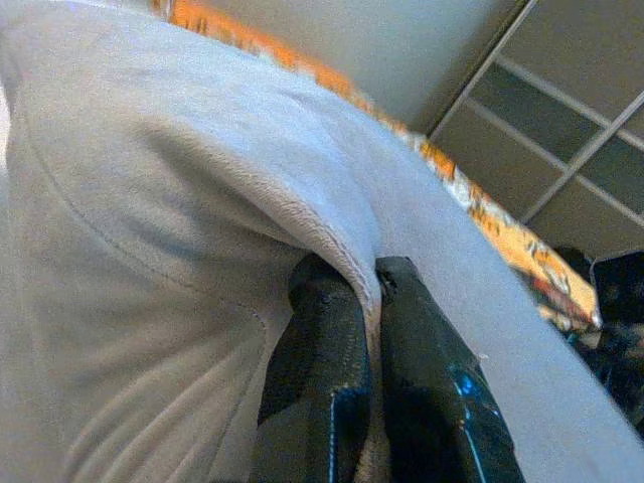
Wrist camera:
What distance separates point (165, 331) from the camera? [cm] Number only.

11

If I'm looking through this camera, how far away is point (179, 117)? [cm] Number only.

10

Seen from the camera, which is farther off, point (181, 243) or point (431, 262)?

point (431, 262)

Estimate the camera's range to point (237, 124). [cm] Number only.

11

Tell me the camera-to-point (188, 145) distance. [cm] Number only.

9

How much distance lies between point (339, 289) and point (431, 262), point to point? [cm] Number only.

6

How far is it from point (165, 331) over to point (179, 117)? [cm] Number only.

5

